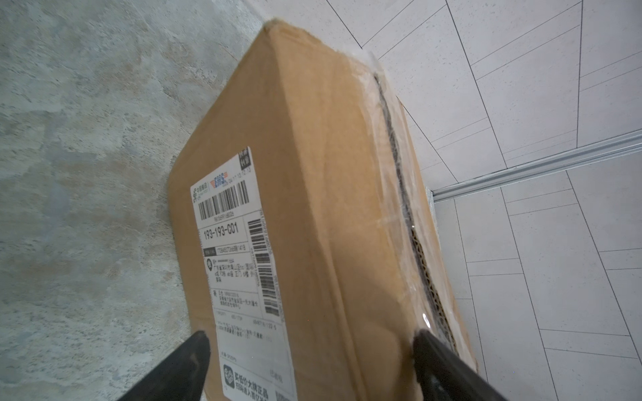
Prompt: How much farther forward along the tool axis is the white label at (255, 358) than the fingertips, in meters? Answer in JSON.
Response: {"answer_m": 0.008}

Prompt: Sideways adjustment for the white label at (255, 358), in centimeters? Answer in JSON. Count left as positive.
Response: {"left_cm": 2.6}

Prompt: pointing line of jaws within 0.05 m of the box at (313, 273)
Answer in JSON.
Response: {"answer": true}

